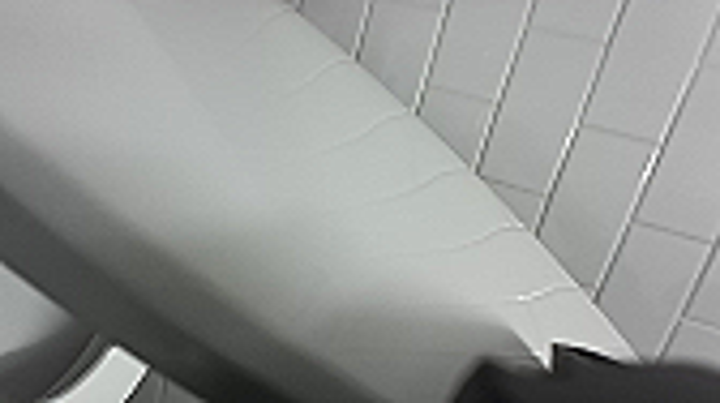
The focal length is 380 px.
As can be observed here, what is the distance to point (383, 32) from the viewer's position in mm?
364

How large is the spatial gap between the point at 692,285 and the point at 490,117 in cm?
22.1

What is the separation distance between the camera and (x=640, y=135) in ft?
1.018

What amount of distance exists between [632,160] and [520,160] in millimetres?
86

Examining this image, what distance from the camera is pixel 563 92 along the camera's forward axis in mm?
314

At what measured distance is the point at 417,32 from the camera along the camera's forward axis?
342mm

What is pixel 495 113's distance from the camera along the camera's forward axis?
0.330 meters

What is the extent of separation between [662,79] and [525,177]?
0.124 metres

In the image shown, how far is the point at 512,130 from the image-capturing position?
0.330 metres

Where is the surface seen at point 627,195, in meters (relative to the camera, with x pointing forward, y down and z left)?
(0.319, -0.014, -0.228)

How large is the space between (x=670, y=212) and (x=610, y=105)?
0.331ft

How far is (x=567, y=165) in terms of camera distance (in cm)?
33.3

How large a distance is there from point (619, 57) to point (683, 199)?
12.6cm

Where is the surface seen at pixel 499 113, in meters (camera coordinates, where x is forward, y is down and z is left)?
(0.331, -0.085, -0.125)

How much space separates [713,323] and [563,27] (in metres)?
0.271

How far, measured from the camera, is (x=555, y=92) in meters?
0.314

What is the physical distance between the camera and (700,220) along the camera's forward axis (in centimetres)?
30.7

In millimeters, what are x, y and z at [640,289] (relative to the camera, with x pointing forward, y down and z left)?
(330, 67, -247)
